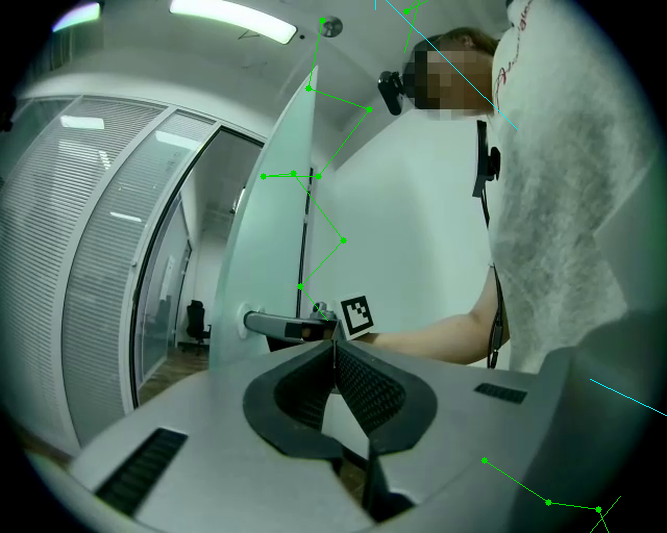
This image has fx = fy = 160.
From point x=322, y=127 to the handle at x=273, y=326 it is 2272mm.
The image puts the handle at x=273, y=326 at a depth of 202mm.
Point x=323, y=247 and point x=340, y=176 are 768mm apart.
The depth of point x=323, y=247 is 1077mm.
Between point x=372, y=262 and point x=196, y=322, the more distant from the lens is point x=196, y=322.
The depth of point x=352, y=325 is 224mm.
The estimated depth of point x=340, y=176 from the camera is 1350mm.
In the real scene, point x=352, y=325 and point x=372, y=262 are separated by 683mm, point to point.
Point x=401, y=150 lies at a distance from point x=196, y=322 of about 4094mm.
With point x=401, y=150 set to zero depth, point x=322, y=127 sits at 699mm.
